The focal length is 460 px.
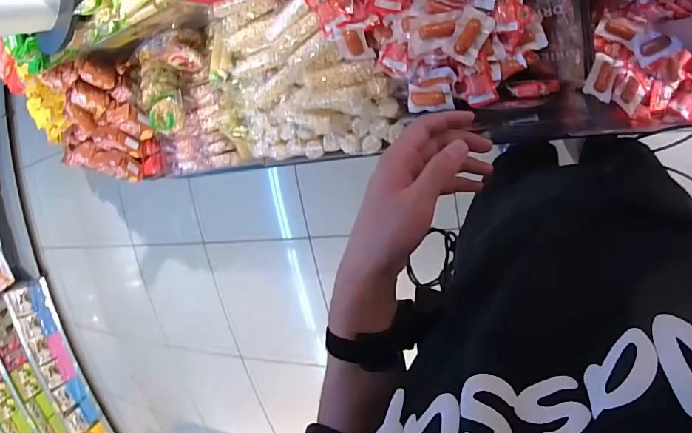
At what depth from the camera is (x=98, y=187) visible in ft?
7.330

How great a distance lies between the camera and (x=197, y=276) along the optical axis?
2.167 m

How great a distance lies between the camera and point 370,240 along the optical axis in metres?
0.337

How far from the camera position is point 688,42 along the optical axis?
396 mm

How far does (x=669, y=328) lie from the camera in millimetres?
201

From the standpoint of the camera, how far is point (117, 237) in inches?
91.20

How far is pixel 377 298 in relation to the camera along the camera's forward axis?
35.6 cm
